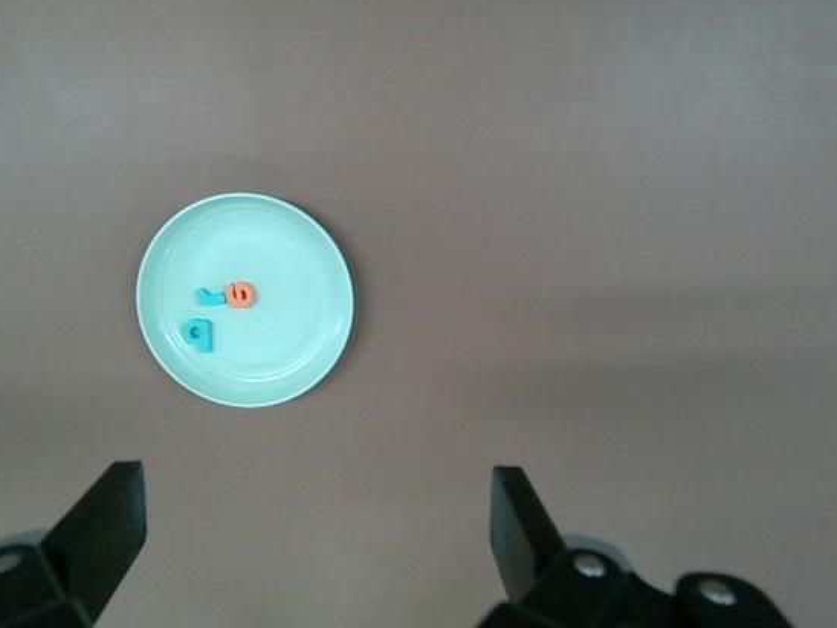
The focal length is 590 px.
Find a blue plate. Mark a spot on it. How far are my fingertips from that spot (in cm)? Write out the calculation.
Where the fingertips would meet: at (323, 479), depth ≈ 16.4 cm
Blue plate: at (275, 346), depth ≈ 56.2 cm
Forward = object depth − fingertip depth = 56.2 − 16.4 = 39.8 cm
Right of the fingertips ≈ -7.2 cm
Down from the fingertips ≈ 1.8 cm
Total distance = √(forward² + right² + down²) = √(39.8² + (-7.2)² + 1.8²) = 40.5 cm
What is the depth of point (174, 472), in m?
0.59
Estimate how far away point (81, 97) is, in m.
0.54
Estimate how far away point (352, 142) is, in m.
0.54
